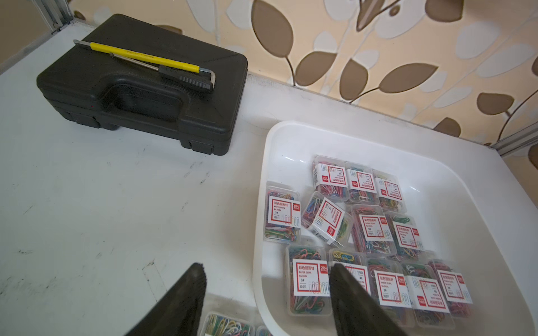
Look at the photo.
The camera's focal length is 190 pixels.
Input: By how much should the gripper move forward to bring its tips level with the black case @ column 105, row 92?
[A] 9.9 centimetres
[B] 19.0 centimetres
Output: B
Input: Which direction and how far sideways to align the fingertips with the black case @ column 105, row 92?
[A] 20.7 centimetres to the left
[B] 20.7 centimetres to the right
Output: A
Input: In the gripper's frame of reference, is the black case @ column 105, row 92 up or down from the jaws' axis, and how much?
[A] 6.0 centimetres up
[B] 6.0 centimetres down
Output: A
